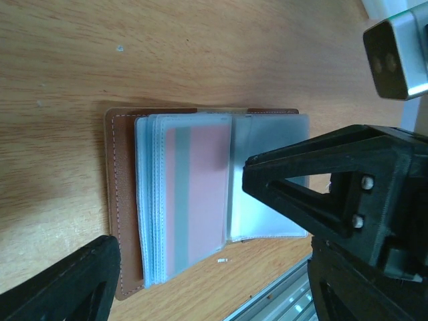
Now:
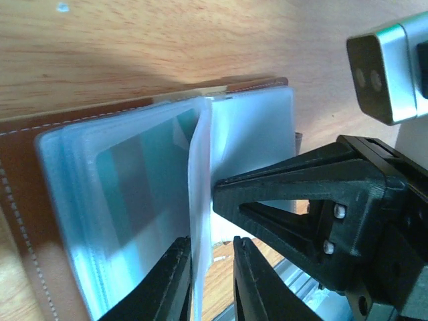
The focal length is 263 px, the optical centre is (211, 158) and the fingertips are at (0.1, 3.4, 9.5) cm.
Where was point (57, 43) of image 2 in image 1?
[114, 70]
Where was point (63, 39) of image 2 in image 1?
[118, 67]
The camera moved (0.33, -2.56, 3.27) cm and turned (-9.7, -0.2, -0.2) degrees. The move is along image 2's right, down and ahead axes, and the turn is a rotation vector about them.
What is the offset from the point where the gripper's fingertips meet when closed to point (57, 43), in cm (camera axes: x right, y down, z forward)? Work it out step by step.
Match in image 1: (114, 70)
Lens distortion: small
Corrected for the turn = (114, 70) rotated by (9.7, 0.2, 0.2) degrees = (108, 17)
Shift in x = 108 − 57 = 51 px
Pixels from centre = 108 − 211 = -103 px
Depth = (focal length × move right − pixels from centre × move ahead) / shift = (263 × 0.33 − (-103) × 3.27) / 51 = (86.79 − (-336.81)) / 51 = 423.6 / 51 = 8.3 cm
Right of the camera = (x − centre x) × depth / focal length = (57 − 211) × 8.3 / 263 = -4.9 cm
Down from the camera = (y − centre y) × depth / focal length = (43 − 158) × 8.3 / 263 = -3.6 cm
Offset = (right, down, depth) − fingertips = (-4.9, -3.6, 8.3) − (0.1, 3.4, 9.5) = (-5.0, -7.0, -1.2) cm
Between the fingers? no
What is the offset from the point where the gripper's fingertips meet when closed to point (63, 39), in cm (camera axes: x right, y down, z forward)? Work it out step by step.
Match in image 1: (118, 67)
Lens distortion: small
Corrected for the turn = (118, 67) rotated by (9.7, 0.2, 0.2) degrees = (112, 13)
Shift in x = 112 − 63 = 49 px
Pixels from centre = 112 − 211 = -99 px
Depth = (focal length × move right − pixels from centre × move ahead) / shift = (263 × 0.33 − (-99) × 3.27) / 49 = (86.79 − (-323.73)) / 49 = 410.52 / 49 = 8.4 cm
Right of the camera = (x − centre x) × depth / focal length = (63 − 211) × 8.4 / 263 = -4.7 cm
Down from the camera = (y − centre y) × depth / focal length = (39 − 158) × 8.4 / 263 = -3.8 cm
Offset = (right, down, depth) − fingertips = (-4.7, -3.8, 8.4) − (0.1, 3.4, 9.5) = (-4.8, -7.2, -1.1) cm
Between the fingers? no
